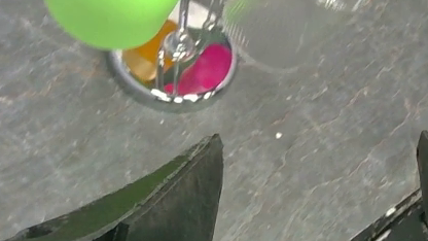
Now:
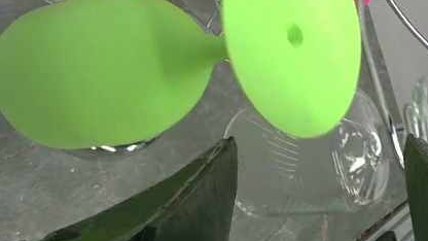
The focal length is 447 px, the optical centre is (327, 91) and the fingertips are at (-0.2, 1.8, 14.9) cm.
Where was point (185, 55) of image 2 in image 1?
out of view
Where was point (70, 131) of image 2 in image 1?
[98, 11]
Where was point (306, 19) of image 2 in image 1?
out of view
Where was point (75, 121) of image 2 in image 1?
[101, 1]
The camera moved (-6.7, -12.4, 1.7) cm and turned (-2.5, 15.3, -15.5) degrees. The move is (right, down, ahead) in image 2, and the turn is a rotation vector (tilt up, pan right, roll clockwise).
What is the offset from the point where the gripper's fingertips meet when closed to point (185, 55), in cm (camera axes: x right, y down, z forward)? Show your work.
Match in image 1: out of view, so can't triangulate
Estimated depth ≈ 19.8 cm
Right of the camera = (x − centre x) × depth ÷ focal length = (185 − 327) × 19.8 ÷ 447 = -6.3 cm
Down from the camera = (y − centre y) × depth ÷ focal length = (55 − 91) × 19.8 ÷ 447 = -1.6 cm
Offset = (right, down, depth) − fingertips = (-6.3, -1.6, 19.8) − (-0.2, 1.8, 14.9) = (-6.1, -3.4, 4.9) cm
Between the fingers? no
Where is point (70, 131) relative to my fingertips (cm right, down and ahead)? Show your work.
Match in image 1: (98, 11)
Lens distortion: small
Without the rotation = (98, 11) rotated by (2.5, -15.3, 15.5) degrees = (-42, -116)
Disparity in y = -116 − 131 = -247 px
Pixels from centre = -116 − 91 = -207 px
Depth = (focal length × move down − pixels from centre × move ahead) ÷ disparity = (447 × (-12.4) − (-207) × 1.7) ÷ (-247) = (-5542.8 − (-351.9)) ÷ (-247) = -5190.9 ÷ (-247) = 21.0 cm
Right of the camera = (x − centre x) × depth ÷ focal length = (70 − 327) × 21.0 ÷ 447 = -12.1 cm
Down from the camera = (y − centre y) × depth ÷ focal length = (131 − 91) × 21.0 ÷ 447 = 1.9 cm
Offset = (right, down, depth) − fingertips = (-12.1, 1.9, 21.0) − (-0.2, 1.8, 14.9) = (-11.9, 0.1, 6.1) cm
Between the fingers? no
